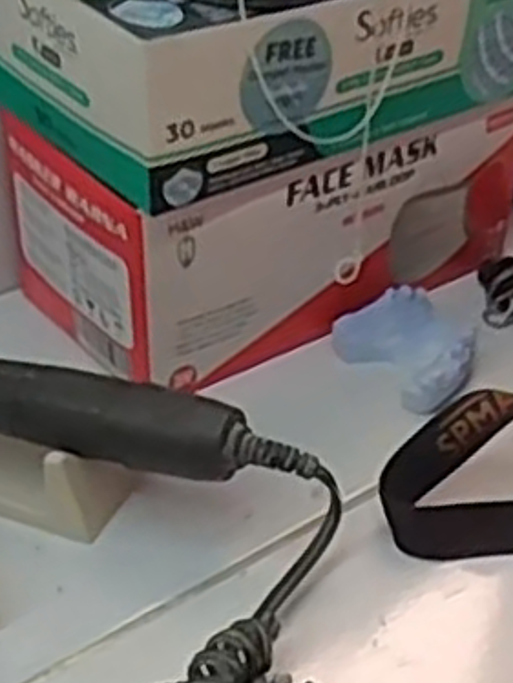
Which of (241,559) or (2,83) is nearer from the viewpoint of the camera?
(241,559)

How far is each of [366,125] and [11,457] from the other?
0.178m

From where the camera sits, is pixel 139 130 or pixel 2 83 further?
pixel 2 83

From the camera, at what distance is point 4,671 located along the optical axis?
0.349 m

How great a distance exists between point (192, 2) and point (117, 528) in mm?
176

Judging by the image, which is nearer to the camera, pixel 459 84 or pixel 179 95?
pixel 179 95

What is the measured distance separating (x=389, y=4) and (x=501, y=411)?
0.147 m

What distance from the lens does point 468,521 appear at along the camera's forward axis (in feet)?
1.282

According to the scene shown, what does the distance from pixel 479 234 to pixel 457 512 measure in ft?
0.585

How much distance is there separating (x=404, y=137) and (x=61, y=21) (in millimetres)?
140

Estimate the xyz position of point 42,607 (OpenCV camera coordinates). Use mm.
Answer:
(-70, 87, 370)

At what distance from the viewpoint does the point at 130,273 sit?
41.6cm

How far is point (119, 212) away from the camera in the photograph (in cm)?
40.5

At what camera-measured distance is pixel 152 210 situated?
395mm

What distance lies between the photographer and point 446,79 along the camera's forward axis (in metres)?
0.450

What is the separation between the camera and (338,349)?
47.5cm

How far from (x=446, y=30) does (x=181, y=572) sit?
22.1 cm

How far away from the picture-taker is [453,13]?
43.0 centimetres

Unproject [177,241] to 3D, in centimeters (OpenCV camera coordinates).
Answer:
(-2.7, -3.5, 41.1)

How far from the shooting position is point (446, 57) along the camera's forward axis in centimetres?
44.1

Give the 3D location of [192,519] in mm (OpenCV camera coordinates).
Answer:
(-23, 63, 398)
